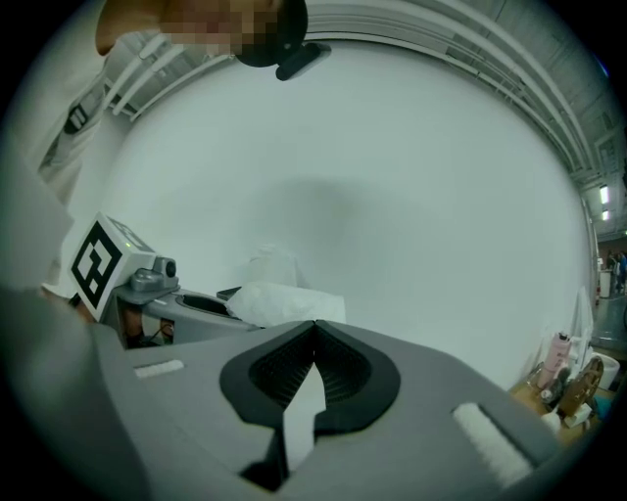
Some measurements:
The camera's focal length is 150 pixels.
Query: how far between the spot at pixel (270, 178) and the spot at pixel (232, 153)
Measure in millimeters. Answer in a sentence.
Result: From the spot at pixel (270, 178) to the spot at pixel (232, 153) it is 176 mm.
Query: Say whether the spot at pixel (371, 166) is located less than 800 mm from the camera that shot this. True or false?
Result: true
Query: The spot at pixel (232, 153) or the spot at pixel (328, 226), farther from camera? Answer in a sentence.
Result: Out of the spot at pixel (232, 153) and the spot at pixel (328, 226), the one further from the camera is the spot at pixel (232, 153).
